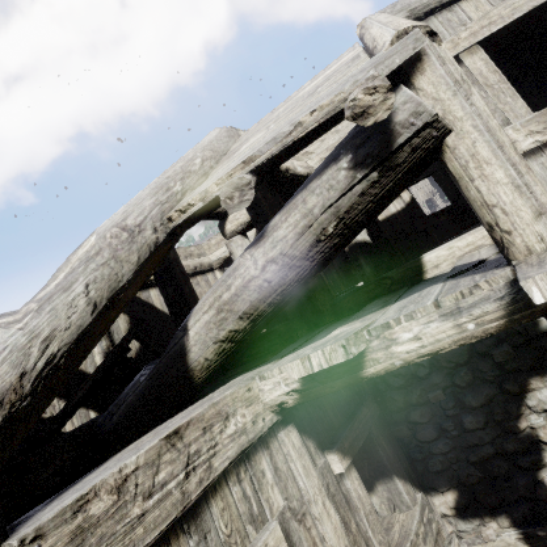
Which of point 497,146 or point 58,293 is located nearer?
point 58,293

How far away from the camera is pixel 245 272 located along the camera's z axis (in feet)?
11.3

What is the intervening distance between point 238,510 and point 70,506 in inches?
51.5

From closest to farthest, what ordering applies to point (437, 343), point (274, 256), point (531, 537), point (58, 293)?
point (58, 293) < point (437, 343) < point (274, 256) < point (531, 537)

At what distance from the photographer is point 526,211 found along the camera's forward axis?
2.70 m

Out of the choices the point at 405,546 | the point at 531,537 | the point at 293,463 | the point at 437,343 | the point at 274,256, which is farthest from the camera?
the point at 531,537

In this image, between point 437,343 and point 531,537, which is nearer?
point 437,343

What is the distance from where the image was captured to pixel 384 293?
5.31m

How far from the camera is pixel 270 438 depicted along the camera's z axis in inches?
142

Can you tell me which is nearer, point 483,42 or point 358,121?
point 358,121

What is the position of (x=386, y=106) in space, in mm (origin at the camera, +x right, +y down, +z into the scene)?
(696, -1042, 2573)

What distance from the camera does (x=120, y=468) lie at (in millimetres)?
2321

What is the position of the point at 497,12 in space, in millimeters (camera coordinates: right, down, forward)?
(2386, -2798, 4405)

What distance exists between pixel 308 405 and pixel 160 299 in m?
6.42

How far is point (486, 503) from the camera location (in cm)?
519

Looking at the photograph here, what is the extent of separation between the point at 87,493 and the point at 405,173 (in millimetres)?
2659

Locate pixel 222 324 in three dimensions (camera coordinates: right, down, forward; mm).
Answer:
(-446, 418, 3618)

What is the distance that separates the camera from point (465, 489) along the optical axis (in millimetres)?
5263

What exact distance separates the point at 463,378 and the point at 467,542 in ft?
5.96

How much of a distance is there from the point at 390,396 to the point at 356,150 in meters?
3.57

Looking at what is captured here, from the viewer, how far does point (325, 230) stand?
314 centimetres

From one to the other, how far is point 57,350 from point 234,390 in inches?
59.7

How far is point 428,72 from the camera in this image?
280 centimetres
